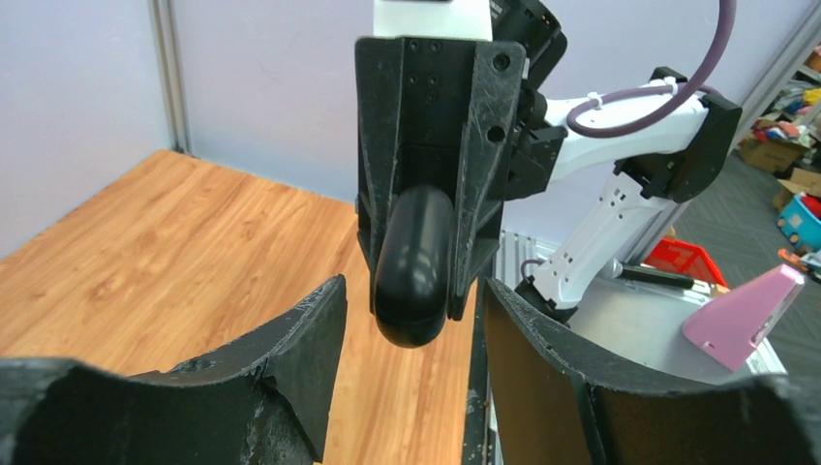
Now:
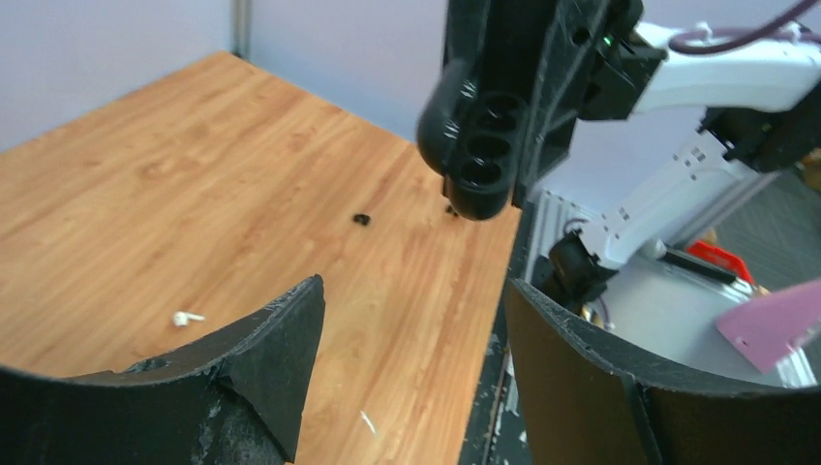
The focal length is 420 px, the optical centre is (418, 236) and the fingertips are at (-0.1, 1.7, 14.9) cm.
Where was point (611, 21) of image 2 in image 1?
[518, 114]
